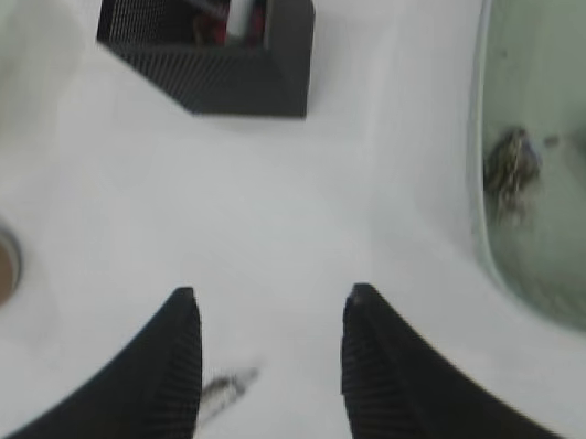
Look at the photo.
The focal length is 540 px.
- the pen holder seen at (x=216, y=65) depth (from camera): 0.228m
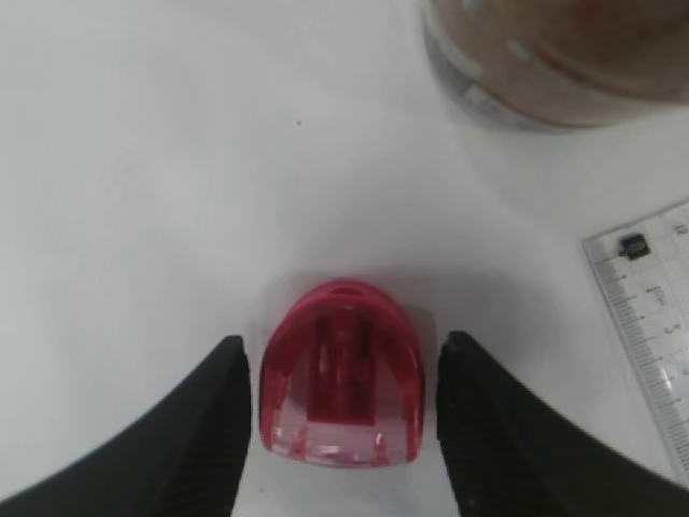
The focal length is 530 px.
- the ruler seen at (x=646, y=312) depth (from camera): 0.122m
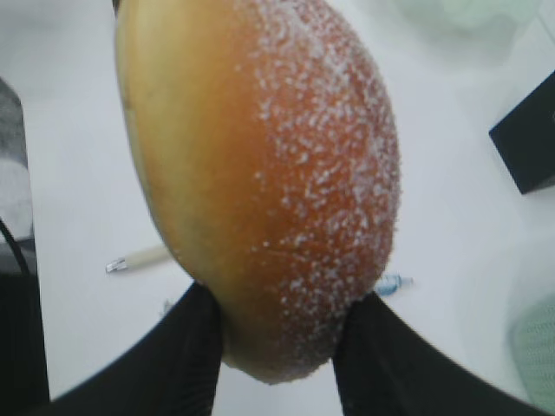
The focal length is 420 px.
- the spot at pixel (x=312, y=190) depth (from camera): 0.078m
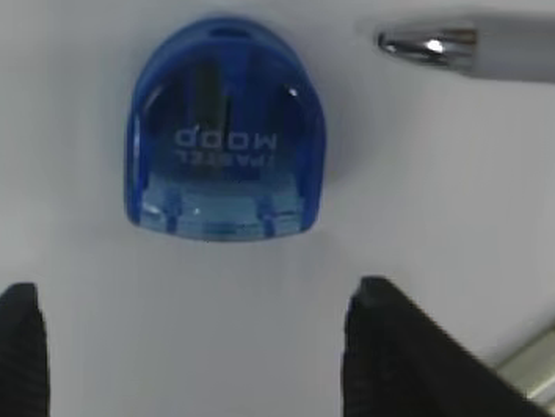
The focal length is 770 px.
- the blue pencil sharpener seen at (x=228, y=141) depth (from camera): 0.133m
